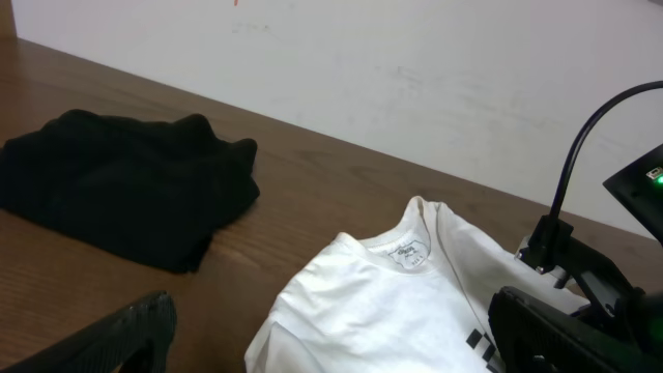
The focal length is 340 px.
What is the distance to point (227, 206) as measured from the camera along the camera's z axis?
0.34 metres

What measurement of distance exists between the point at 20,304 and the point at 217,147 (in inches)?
8.57

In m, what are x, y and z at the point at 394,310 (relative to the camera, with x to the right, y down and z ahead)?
(0.054, 0.111, 0.302)

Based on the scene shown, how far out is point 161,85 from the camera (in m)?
0.57

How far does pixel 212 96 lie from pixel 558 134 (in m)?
0.61

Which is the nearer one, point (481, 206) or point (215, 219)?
point (215, 219)

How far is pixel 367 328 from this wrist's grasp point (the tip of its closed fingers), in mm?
204

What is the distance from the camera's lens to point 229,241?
328 millimetres

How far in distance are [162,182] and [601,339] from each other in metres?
0.33

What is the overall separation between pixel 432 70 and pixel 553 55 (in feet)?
0.62

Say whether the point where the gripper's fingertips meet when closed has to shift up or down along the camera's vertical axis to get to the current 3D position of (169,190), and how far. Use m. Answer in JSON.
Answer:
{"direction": "up", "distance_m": 0.031}

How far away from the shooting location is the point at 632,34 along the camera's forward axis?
50.6cm

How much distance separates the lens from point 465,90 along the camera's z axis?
1.840 ft

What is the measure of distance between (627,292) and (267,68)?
0.53 meters

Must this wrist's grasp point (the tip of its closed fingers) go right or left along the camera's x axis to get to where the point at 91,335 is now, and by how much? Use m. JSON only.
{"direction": "left", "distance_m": 0.047}

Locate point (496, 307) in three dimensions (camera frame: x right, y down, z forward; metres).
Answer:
(0.045, 0.034, 0.093)

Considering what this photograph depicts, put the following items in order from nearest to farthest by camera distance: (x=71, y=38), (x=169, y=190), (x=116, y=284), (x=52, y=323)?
(x=52, y=323) < (x=116, y=284) < (x=169, y=190) < (x=71, y=38)

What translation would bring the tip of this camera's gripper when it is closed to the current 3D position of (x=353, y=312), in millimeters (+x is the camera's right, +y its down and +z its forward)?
(17, 74, 193)

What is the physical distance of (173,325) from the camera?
9.6cm

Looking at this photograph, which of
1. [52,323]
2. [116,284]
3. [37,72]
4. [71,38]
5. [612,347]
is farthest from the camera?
[71,38]

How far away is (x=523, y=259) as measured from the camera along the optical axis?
26.9 centimetres

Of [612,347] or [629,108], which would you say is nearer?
[612,347]

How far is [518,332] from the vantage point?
0.08 metres

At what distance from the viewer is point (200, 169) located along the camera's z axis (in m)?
0.34

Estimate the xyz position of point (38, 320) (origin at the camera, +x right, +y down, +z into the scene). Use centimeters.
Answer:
(-19.4, 8.8, 21.9)

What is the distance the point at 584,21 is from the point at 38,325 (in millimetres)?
721

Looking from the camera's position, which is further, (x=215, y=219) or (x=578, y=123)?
(x=578, y=123)
